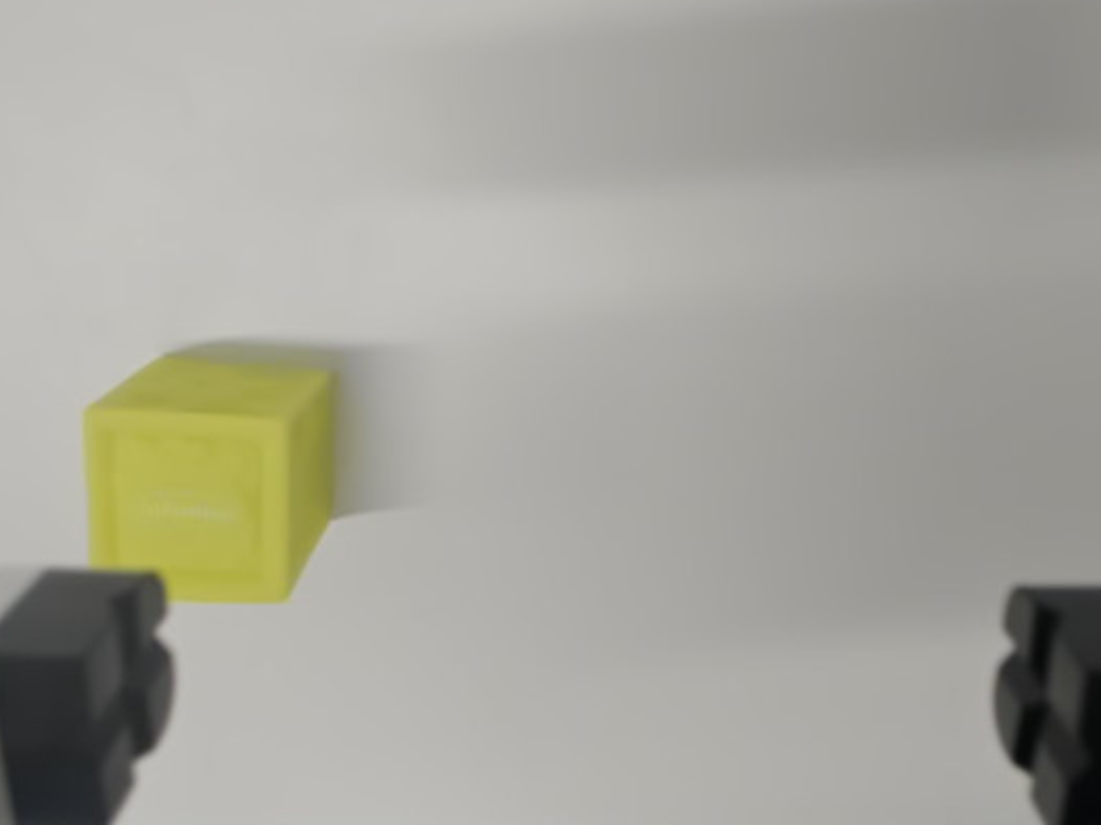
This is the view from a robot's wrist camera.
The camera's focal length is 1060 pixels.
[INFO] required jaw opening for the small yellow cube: 7 centimetres
